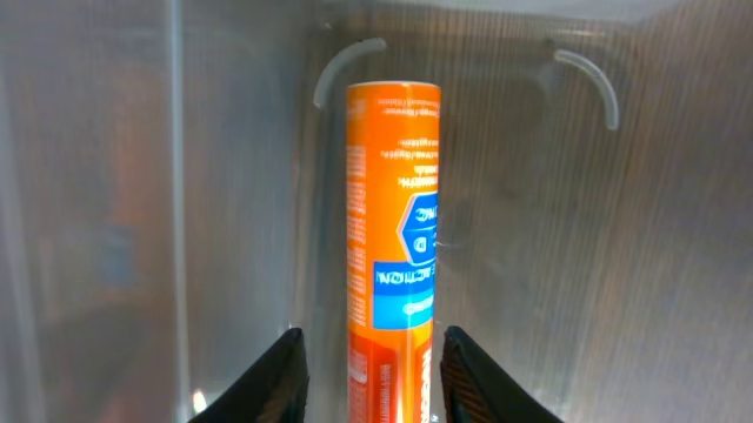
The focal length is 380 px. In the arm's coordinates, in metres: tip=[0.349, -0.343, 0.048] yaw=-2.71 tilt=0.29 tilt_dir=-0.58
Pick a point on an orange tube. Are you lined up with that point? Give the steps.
Orange tube: pixel (378, 223)
Going straight down, the gripper lands at: (387, 306)
Error right in the image ≈ -0.004 m
Error up in the image ≈ 0.026 m
Image right, in the arm's axes = (cos(yaw), sin(yaw)) = (cos(-2.71), sin(-2.71)) = (-0.908, -0.418)
Image up, in the arm's axes = (-sin(yaw), cos(yaw)) = (0.418, -0.908)
Move = error right · image right + error up · image up = -0.004 · (-0.908, -0.418) + 0.026 · (0.418, -0.908) = (0.014, -0.022) m
New position = tip + move = (0.349, -0.343) + (0.014, -0.022) = (0.363, -0.365) m
Distance to move = √(0.014² + (-0.022)²) = 0.026 m
Lined up (within 0.02 m)? 0.026 ≥ 0.02, so no
